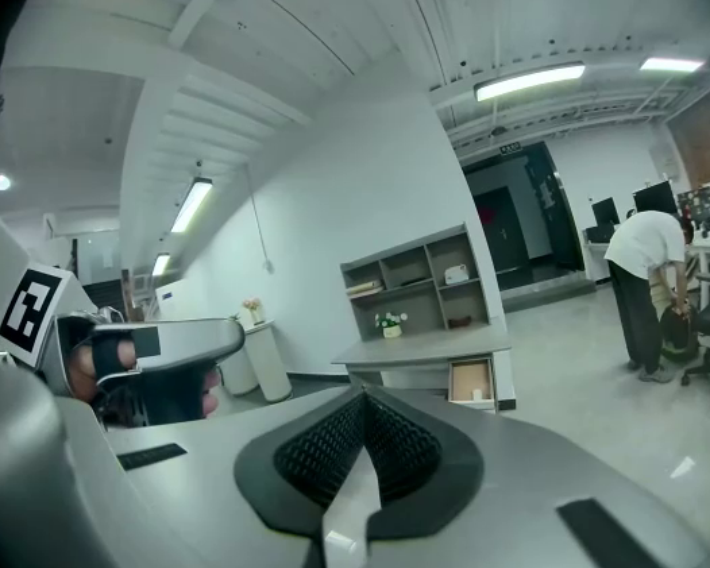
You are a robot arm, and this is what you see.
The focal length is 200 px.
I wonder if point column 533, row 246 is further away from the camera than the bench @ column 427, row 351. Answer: Yep.
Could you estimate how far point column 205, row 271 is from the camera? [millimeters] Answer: 3095 millimeters.
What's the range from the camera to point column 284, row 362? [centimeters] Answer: About 220.6 centimeters.
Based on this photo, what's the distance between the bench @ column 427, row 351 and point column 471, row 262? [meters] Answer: It comes to 0.596 meters.
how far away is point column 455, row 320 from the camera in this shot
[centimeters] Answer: 115.4 centimeters, roughly.
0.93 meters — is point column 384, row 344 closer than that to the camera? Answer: Nope.
